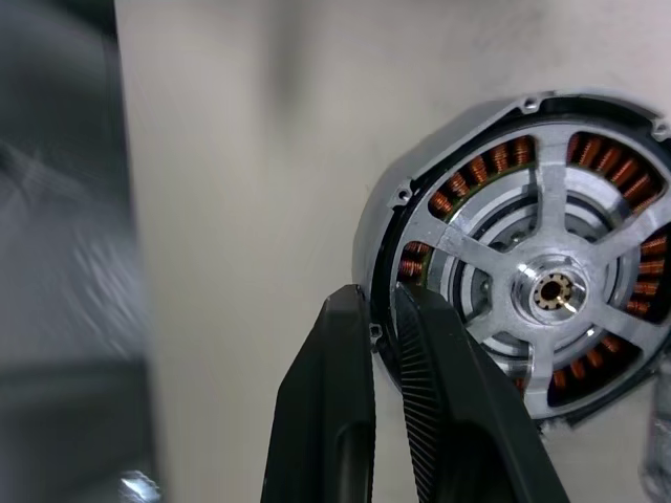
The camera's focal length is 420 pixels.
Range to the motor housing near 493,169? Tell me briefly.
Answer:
Maybe 10.5 centimeters.
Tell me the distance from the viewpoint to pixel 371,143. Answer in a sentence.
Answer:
I'd estimate 13.8 centimeters.
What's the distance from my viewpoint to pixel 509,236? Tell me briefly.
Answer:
Roughly 10.9 centimeters.
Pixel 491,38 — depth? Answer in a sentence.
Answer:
The depth is 13.7 centimeters.
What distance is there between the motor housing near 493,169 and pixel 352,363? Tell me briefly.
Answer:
Around 6.7 centimeters, point to point.
